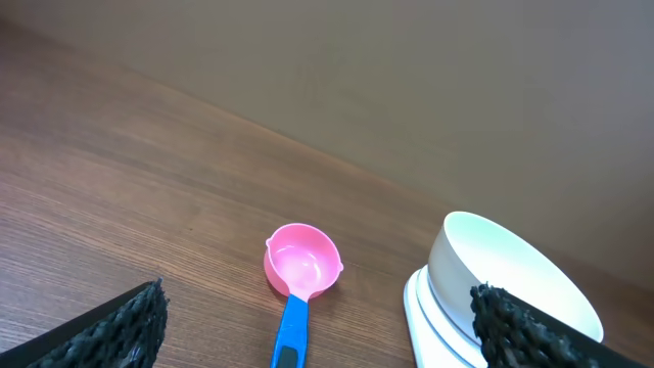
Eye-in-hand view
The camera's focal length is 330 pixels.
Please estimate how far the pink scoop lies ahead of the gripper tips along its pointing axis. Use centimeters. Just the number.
19.9
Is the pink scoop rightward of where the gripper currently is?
nope
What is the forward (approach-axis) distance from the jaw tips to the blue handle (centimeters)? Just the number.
9.8
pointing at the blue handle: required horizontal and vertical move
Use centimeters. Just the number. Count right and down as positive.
[-2.8, 15.1]
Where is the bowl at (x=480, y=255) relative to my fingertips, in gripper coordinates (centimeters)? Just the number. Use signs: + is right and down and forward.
[18.8, 18.3, 25.6]
